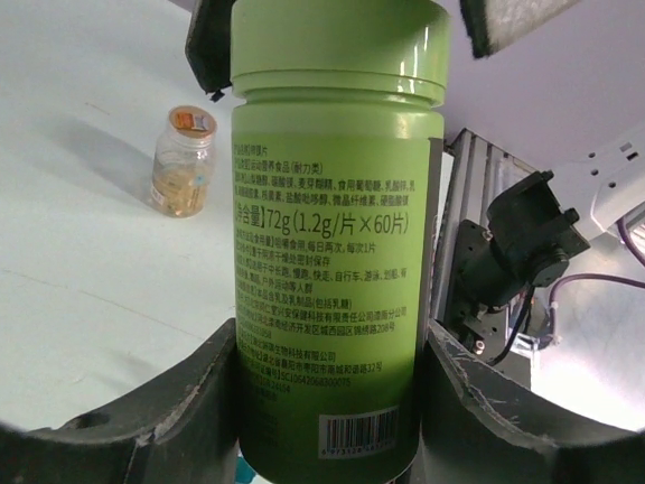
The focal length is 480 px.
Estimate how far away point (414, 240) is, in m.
0.106
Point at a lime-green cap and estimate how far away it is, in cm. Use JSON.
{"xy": [308, 44], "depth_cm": 8.8}
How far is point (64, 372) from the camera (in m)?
0.334
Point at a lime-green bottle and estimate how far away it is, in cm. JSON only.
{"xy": [337, 62], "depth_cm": 8.8}
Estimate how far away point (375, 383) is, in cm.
10.9
